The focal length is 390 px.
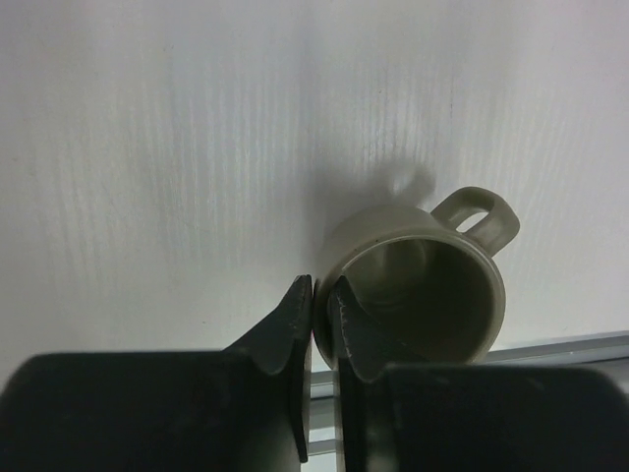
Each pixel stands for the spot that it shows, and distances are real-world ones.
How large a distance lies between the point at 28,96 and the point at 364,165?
125 mm

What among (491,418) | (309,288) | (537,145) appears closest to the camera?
(491,418)

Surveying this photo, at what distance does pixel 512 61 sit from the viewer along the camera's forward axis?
0.162 m

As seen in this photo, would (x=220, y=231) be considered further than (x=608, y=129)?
No

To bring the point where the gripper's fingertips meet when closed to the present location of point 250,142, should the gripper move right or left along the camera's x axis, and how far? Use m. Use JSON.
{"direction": "left", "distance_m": 0.028}

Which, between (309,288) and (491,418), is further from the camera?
(309,288)

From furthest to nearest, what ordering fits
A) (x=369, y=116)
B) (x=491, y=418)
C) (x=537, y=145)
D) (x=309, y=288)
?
(x=537, y=145) → (x=369, y=116) → (x=309, y=288) → (x=491, y=418)

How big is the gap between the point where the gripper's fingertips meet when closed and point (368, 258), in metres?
0.031

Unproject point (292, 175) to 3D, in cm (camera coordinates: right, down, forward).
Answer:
(-1.1, -2.5, 15.9)

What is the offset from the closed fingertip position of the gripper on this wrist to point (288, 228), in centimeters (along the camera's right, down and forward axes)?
(-1.4, -2.3, 1.7)

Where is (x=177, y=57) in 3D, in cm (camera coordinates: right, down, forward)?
(-5.1, -6.4, 13.6)

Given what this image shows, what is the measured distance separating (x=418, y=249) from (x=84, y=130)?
0.141m

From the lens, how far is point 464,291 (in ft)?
0.507

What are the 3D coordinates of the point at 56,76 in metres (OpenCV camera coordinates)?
(-0.090, -0.055, 0.130)

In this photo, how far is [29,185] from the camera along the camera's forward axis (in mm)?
140

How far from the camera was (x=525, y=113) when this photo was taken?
171 mm

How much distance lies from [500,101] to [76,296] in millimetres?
199

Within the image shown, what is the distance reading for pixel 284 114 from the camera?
0.492ft

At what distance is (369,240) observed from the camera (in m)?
0.129

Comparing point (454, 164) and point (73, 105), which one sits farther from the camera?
point (454, 164)

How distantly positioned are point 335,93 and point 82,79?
0.299 feet

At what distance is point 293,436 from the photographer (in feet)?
0.266

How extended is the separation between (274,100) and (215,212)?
0.166 feet

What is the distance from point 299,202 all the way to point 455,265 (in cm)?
7.0

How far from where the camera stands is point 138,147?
0.470 feet

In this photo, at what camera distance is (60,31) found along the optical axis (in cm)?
12.6

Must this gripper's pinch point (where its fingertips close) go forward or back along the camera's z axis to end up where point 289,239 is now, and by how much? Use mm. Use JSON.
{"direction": "forward", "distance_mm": 19}
